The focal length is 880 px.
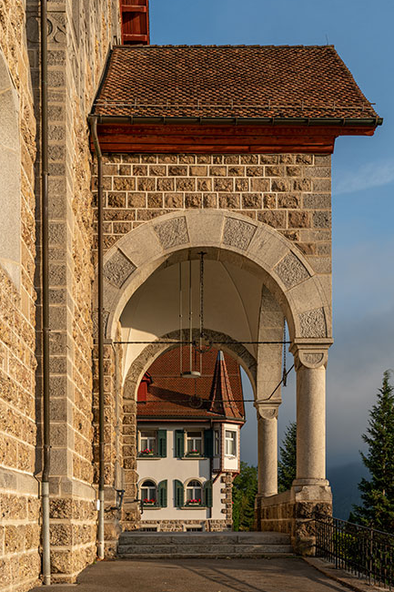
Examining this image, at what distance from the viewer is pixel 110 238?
42.2 feet

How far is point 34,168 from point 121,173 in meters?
4.15

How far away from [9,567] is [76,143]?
5522mm

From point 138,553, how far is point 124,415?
622 cm

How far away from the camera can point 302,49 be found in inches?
653

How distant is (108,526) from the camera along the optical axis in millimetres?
12261

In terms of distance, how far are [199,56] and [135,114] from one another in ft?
12.8

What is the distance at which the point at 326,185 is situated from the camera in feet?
43.1

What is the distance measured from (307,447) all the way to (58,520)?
15.8 feet

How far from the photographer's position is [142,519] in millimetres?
38516

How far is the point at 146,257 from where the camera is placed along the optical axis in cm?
1290

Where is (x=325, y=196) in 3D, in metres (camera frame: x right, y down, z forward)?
(1.90, -1.48, 13.09)

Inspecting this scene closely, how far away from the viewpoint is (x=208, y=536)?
13190 mm

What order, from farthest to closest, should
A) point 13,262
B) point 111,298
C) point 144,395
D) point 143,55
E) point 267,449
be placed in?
point 144,395 → point 267,449 → point 143,55 → point 111,298 → point 13,262

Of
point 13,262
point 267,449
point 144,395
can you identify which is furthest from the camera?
point 144,395

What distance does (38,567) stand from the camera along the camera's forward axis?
854cm

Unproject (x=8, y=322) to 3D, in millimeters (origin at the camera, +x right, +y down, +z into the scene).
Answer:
(-1629, 232, 7636)

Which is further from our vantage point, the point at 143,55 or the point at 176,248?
the point at 143,55

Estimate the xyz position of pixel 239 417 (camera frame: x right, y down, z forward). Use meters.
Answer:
(2.02, 5.74, 41.68)

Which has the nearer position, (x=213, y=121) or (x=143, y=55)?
(x=213, y=121)

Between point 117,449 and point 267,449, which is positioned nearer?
point 117,449

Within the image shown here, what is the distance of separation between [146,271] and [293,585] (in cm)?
541

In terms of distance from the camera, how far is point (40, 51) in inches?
355
